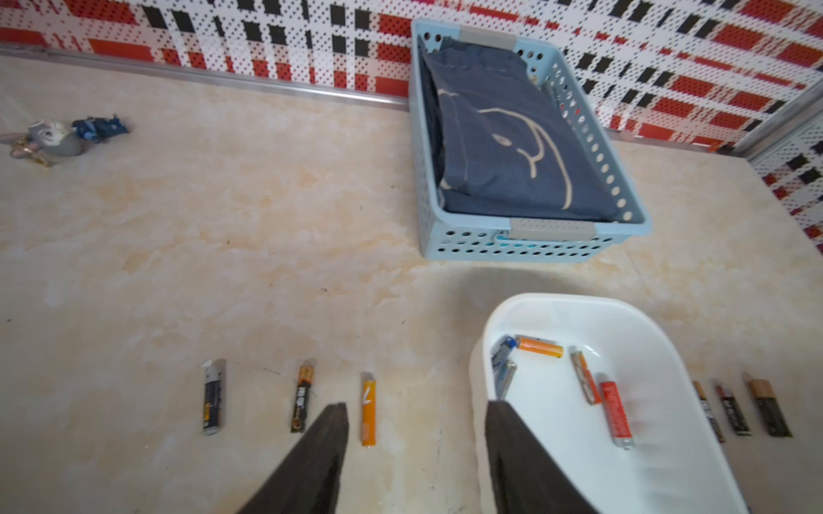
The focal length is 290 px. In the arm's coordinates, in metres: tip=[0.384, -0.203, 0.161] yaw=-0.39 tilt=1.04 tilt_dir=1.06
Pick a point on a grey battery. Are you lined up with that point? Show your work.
Grey battery: at (215, 368)
Spot straight below the gripper: (378, 434)
Gap right in the picture ~ -0.126 m
Gap up in the picture ~ 0.041 m
Picture right, in the arm's axes = (cos(yaw), sin(yaw)) = (cos(-0.39), sin(-0.39)) = (0.925, -0.380)
Picture up, in the arm's axes = (-sin(yaw), cos(yaw)) = (0.380, 0.925)
Move = gap right * picture right + gap up * picture up = -0.126 * (0.925, -0.380) + 0.041 * (0.380, 0.925) = (-0.101, 0.086) m
Target = tip + move = (0.384, -0.203) + (-0.101, 0.086) = (0.283, -0.117) m
Distance to move = sqrt((-0.101)**2 + 0.086**2) = 0.133 m
Lined up (within 0.02 m)? 0.133 >= 0.02, so no
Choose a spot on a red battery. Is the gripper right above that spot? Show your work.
Red battery: at (618, 423)
Spot straight below the gripper: (378, 434)
Gap right in the picture ~ 0.204 m
Gap up in the picture ~ 0.007 m
Picture right, in the arm's axes = (cos(yaw), sin(yaw)) = (cos(-0.39), sin(-0.39)) = (0.925, -0.380)
Picture up, in the arm's axes = (-sin(yaw), cos(yaw)) = (0.380, 0.925)
Move = gap right * picture right + gap up * picture up = 0.204 * (0.925, -0.380) + 0.007 * (0.380, 0.925) = (0.191, -0.071) m
Target = tip + move = (0.384, -0.203) + (0.191, -0.071) = (0.575, -0.274) m
Distance to move = sqrt(0.191**2 + (-0.071)**2) = 0.204 m
Lined up (within 0.02 m)? 0.204 >= 0.02, so no
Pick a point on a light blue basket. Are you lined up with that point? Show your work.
Light blue basket: at (455, 236)
Spot straight below the gripper: (378, 434)
Gap right in the picture ~ 0.056 m
Gap up in the picture ~ 0.142 m
Picture right, in the arm's axes = (cos(yaw), sin(yaw)) = (cos(-0.39), sin(-0.39)) = (0.925, -0.380)
Picture up, in the arm's axes = (-sin(yaw), cos(yaw)) = (0.380, 0.925)
Move = gap right * picture right + gap up * picture up = 0.056 * (0.925, -0.380) + 0.142 * (0.380, 0.925) = (0.106, 0.110) m
Target = tip + move = (0.384, -0.203) + (0.106, 0.110) = (0.490, -0.093) m
Distance to move = sqrt(0.106**2 + 0.110**2) = 0.153 m
Lined up (within 0.02 m)? 0.153 >= 0.02, so no
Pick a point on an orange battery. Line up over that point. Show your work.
Orange battery: at (536, 345)
Spot straight below the gripper: (378, 434)
Gap right in the picture ~ 0.140 m
Gap up in the picture ~ 0.066 m
Picture right, in the arm's axes = (cos(yaw), sin(yaw)) = (cos(-0.39), sin(-0.39)) = (0.925, -0.380)
Picture up, in the arm's axes = (-sin(yaw), cos(yaw)) = (0.380, 0.925)
Move = gap right * picture right + gap up * picture up = 0.140 * (0.925, -0.380) + 0.066 * (0.380, 0.925) = (0.155, 0.008) m
Target = tip + move = (0.384, -0.203) + (0.155, 0.008) = (0.539, -0.195) m
Distance to move = sqrt(0.155**2 + 0.008**2) = 0.155 m
Lined up before the move (within 0.02 m)? 0.155 >= 0.02, so no
